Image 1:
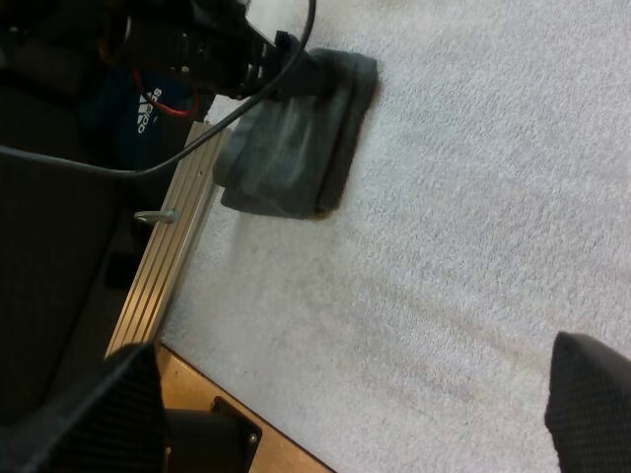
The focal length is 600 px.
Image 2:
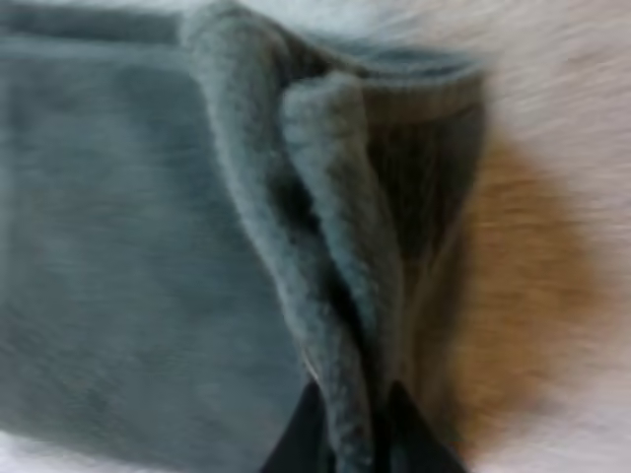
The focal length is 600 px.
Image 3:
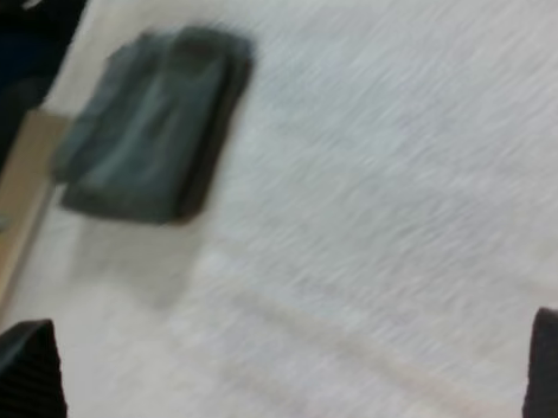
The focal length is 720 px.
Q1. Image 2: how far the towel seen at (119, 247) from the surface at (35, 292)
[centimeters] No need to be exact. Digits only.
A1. 3

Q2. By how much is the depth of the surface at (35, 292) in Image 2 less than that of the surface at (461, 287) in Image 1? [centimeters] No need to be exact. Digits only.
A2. 27

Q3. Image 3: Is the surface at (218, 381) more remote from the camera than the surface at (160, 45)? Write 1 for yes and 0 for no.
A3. 0

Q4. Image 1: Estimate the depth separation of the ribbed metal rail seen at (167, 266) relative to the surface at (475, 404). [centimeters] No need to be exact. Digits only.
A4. 31

